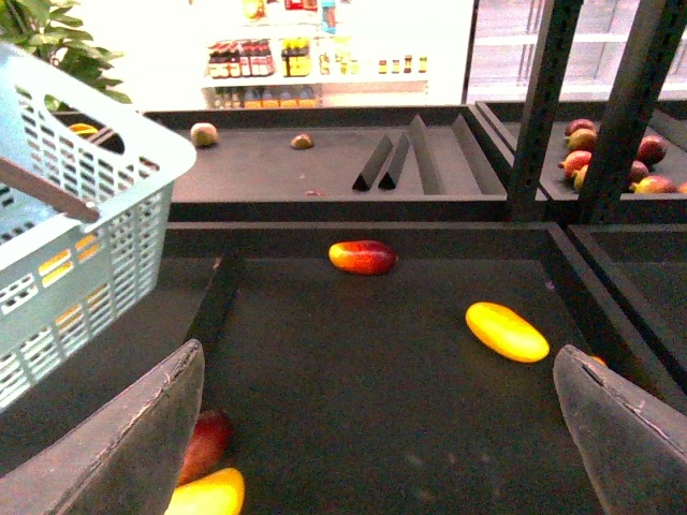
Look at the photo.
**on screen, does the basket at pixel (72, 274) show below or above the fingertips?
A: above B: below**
A

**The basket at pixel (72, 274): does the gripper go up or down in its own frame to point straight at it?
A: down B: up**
A

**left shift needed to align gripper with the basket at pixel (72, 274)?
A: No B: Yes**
B

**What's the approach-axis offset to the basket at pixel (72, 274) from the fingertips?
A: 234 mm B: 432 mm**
A

